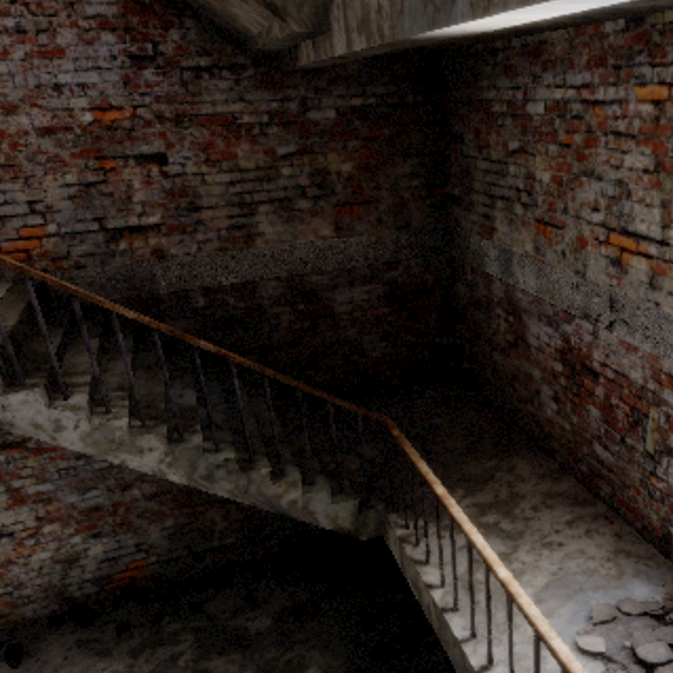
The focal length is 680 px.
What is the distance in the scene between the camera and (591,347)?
4.76m

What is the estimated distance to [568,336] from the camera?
5.07m

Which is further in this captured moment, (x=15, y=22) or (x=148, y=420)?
(x=15, y=22)

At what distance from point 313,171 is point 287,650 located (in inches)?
180

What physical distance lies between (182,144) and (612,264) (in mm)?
3944

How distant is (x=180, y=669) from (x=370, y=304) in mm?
4019

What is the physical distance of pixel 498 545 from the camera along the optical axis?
461 cm

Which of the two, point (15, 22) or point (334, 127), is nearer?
point (15, 22)

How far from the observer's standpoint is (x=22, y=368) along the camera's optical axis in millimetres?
4793

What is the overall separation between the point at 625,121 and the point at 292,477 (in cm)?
326

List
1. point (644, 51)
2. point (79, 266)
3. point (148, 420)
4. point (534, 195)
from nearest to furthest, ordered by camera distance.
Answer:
point (644, 51) → point (148, 420) → point (534, 195) → point (79, 266)

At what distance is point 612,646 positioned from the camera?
3526 mm

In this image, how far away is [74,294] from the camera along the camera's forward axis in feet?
14.4

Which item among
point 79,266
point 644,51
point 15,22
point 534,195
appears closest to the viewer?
point 644,51

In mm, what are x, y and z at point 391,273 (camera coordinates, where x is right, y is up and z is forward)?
(624, 633, 7218)

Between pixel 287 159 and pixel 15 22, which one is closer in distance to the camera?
pixel 15 22

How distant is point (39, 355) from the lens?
5.01 m

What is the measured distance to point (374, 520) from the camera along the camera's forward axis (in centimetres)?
520

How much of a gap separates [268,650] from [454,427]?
111 inches

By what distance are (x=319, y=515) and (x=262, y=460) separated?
0.60 metres

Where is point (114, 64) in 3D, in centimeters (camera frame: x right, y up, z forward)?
(-171, 215, 622)

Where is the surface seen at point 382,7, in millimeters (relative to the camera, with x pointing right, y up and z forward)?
(242, 1442, 3220)

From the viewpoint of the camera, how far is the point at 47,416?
445cm
